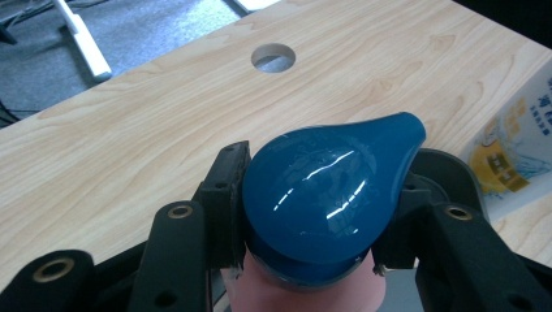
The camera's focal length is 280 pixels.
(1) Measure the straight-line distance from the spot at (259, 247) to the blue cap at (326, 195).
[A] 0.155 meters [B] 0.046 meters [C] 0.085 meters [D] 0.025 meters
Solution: [D]
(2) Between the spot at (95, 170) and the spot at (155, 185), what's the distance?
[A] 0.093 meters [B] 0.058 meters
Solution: [B]
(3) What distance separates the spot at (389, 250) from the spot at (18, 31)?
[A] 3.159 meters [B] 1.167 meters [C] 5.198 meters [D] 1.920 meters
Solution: [D]
